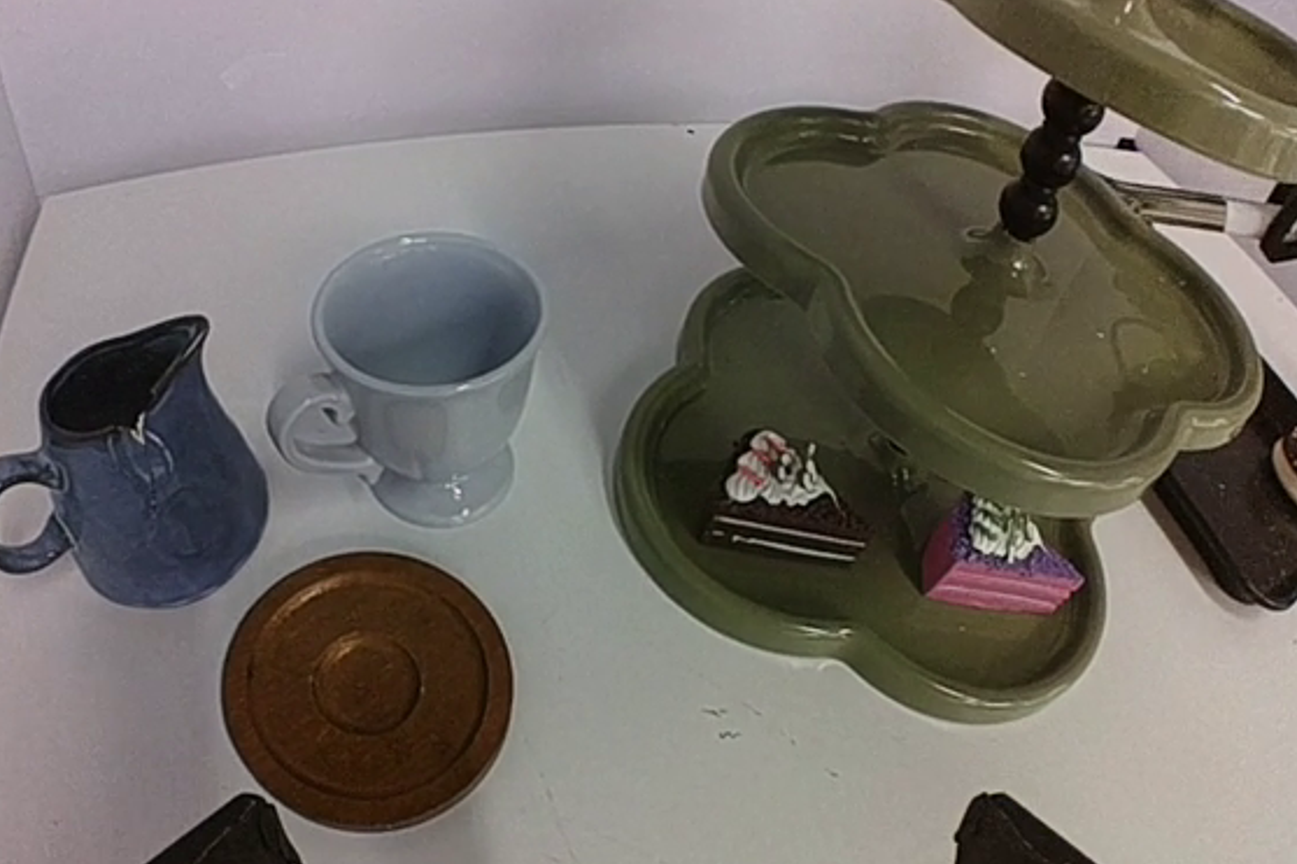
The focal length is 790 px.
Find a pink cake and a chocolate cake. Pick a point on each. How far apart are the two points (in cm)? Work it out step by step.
Pink cake: at (988, 562), depth ≈ 31.4 cm
Chocolate cake: at (776, 504), depth ≈ 32.6 cm
Gap in the image plane ≈ 9.6 cm
Depth gap = 32.6 - 31.4 = 1.2 cm
Distance = sqrt(gap in the image plane^2 + depth gap^2) = sqrt(9.6^2 + 1.2^2) = 9.7 cm
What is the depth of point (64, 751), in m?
0.235
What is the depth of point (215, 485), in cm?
28.2
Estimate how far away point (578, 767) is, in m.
0.272
